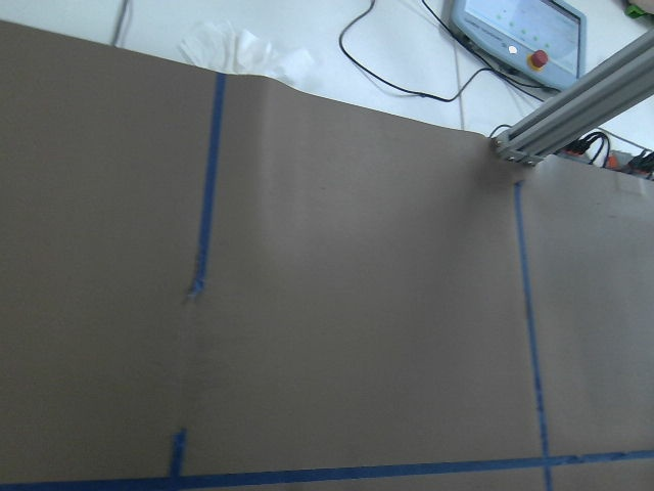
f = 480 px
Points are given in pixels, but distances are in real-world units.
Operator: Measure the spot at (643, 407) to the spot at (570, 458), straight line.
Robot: 15.2 centimetres
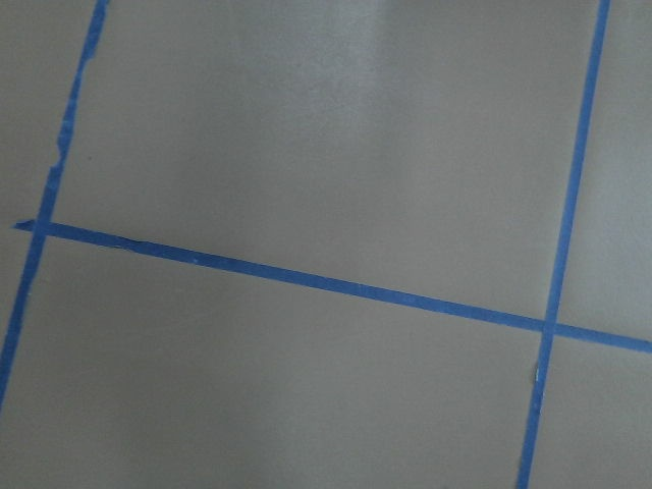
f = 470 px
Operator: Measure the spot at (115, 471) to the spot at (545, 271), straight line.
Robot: 36.7 centimetres
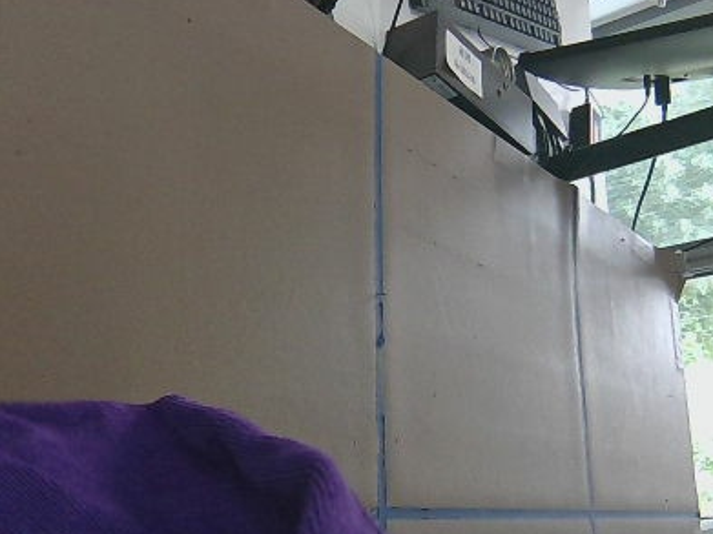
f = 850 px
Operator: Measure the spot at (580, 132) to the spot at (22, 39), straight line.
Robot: 102.1 centimetres
